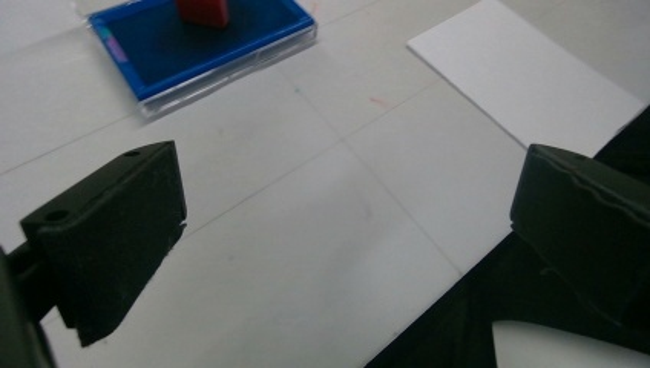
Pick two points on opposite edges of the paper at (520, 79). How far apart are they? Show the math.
Real size ≈ 15.1 cm
Edges: (439, 23), (608, 141)
Size in pixels = √((608 − 439)² + (141 − 23)²) = 206 px
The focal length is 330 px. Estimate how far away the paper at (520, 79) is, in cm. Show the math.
Depth = focal length × real size ÷ size in pixels = 330 × 15.1 ÷ 206 = 24.2 cm
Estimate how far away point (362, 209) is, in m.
0.196
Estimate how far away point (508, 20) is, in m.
0.280
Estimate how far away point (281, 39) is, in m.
0.235
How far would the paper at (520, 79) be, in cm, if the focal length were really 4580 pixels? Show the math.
Depth = focal length × real size ÷ size in pixels = 4580 × 15.1 ÷ 206 = 335.7 cm
